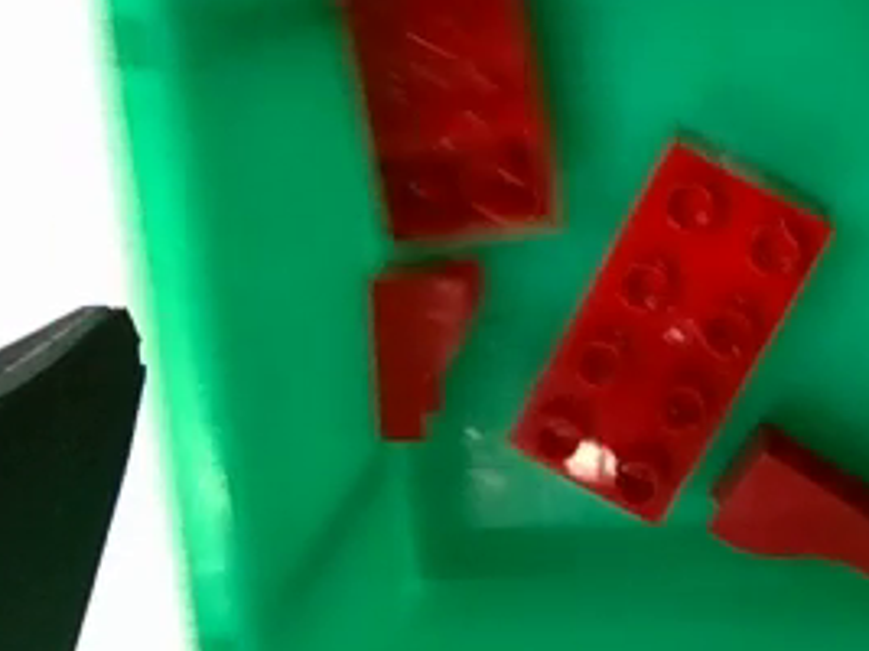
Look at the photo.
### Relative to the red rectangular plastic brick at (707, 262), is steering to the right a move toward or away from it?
toward

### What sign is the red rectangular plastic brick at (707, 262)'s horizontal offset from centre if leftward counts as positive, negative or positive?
negative

